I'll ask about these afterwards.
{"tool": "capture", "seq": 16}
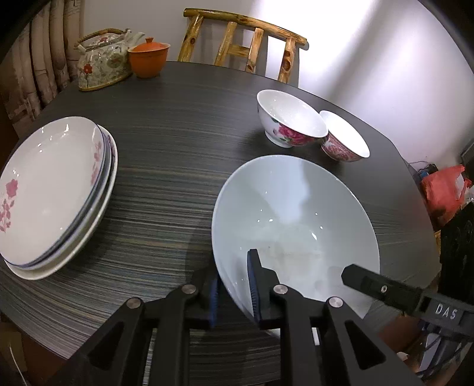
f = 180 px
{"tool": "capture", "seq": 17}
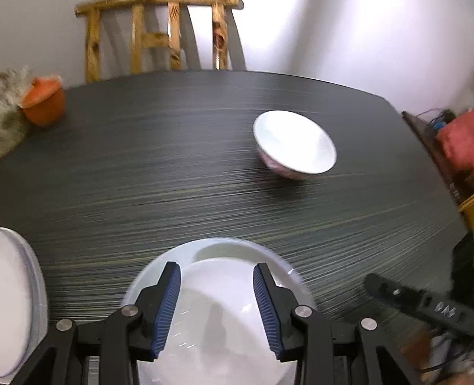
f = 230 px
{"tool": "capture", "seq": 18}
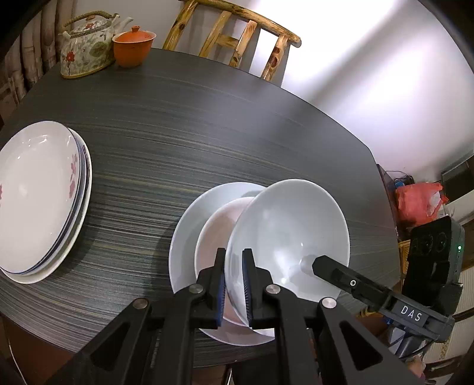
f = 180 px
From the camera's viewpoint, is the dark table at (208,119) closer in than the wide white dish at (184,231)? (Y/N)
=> N
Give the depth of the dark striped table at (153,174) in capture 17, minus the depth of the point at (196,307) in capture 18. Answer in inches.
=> 7.9 inches
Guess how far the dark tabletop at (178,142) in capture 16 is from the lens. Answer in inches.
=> 8.0 inches
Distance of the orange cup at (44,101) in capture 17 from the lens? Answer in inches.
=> 9.1 inches
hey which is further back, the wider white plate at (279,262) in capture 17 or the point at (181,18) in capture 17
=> the point at (181,18) in capture 17
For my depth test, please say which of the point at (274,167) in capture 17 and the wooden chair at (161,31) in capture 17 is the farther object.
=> the wooden chair at (161,31) in capture 17
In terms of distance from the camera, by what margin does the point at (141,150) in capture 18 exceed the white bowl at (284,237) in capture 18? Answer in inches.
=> 2.1 inches
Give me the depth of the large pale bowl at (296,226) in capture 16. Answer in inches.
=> 6.6 inches
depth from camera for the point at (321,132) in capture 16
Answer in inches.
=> 8.8 inches
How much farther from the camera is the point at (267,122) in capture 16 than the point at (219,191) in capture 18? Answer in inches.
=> 1.9 inches
